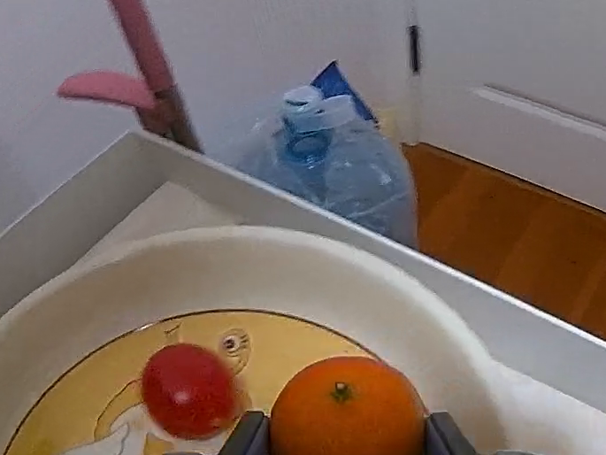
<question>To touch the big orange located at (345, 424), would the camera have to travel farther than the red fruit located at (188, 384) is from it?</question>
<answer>No.</answer>
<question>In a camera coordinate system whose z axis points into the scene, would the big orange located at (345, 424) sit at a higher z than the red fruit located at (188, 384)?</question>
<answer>No.</answer>
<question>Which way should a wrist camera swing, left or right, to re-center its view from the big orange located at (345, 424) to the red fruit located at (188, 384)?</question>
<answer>Left.</answer>
